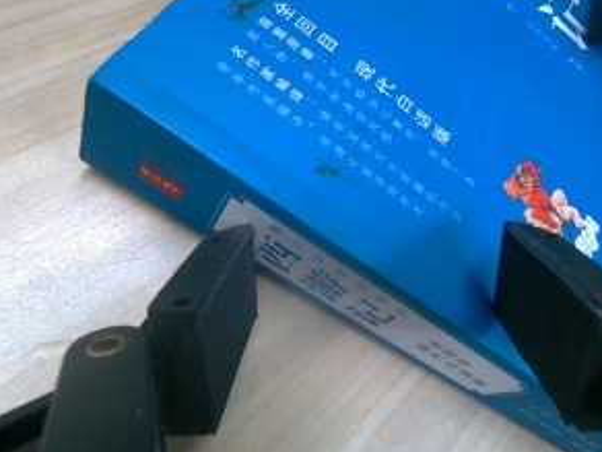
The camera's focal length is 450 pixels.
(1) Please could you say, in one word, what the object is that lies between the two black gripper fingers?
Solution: Book
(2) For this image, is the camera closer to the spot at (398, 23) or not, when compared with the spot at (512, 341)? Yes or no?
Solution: no
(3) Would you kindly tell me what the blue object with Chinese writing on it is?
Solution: It is a thick book with a blue cover.
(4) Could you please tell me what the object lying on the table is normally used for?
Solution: It is normally used for reading.
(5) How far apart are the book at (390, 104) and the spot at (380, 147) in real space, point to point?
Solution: Just about 1.2 cm.
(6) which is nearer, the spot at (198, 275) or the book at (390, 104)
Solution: The spot at (198, 275) sits closer.
